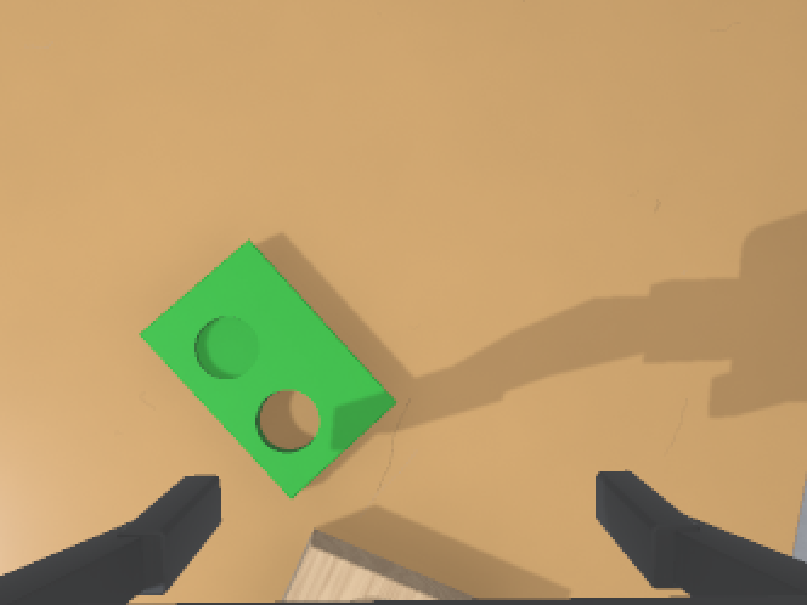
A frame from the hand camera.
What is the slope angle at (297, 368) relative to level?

Approx. 0°.

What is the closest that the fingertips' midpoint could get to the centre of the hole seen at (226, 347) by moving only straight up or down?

Approx. 2.5 inches.

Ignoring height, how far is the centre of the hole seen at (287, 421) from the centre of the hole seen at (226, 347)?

Approx. 1.1 inches.

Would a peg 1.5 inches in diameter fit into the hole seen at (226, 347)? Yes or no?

No.

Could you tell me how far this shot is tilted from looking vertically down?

Approx. 8°.

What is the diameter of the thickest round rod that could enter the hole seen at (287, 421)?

Approx. 0.7 inches.

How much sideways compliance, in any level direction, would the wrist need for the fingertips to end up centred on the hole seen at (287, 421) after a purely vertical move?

Approx. 1.4 inches.

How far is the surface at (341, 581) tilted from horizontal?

Approx. 0°.

